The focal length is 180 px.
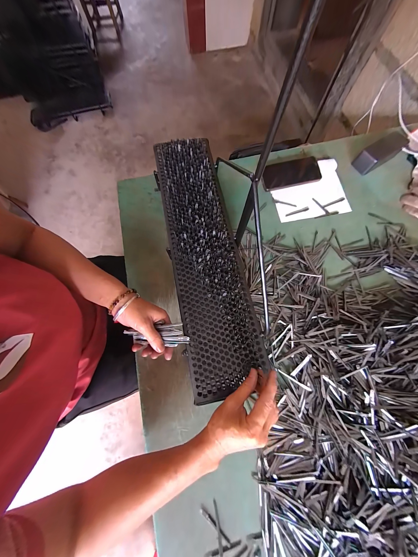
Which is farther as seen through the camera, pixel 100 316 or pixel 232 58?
pixel 232 58

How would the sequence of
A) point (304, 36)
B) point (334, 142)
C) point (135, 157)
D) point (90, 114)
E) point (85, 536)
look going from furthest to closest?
point (90, 114)
point (135, 157)
point (334, 142)
point (85, 536)
point (304, 36)

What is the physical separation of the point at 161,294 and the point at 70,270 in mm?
181

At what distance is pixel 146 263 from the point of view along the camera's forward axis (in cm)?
46.7

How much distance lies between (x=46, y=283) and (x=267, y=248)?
0.448 metres

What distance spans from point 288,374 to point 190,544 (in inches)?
13.01

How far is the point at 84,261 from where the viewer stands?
34.1 centimetres

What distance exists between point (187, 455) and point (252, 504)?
0.199 meters

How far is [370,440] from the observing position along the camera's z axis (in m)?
0.314

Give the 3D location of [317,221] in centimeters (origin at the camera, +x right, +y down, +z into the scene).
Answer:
(29.3, -15.3, 49.9)

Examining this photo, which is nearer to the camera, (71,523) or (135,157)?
(71,523)

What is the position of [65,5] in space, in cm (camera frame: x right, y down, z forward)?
(-99.1, -188.7, 127.7)

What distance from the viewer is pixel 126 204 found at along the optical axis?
1.691 ft

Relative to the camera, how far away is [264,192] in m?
0.520

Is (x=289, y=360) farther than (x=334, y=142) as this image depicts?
No

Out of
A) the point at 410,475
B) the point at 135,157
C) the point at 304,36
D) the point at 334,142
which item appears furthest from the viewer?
the point at 135,157

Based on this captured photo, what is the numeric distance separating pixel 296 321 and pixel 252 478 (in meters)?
0.304

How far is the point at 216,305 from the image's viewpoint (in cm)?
36.5

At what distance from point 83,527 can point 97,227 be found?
4.391 ft

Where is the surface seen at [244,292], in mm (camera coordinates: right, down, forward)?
(72, 29, 372)

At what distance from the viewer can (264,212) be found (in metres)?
0.512

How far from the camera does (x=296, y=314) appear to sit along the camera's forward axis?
0.421m

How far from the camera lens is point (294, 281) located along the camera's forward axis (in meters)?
0.440
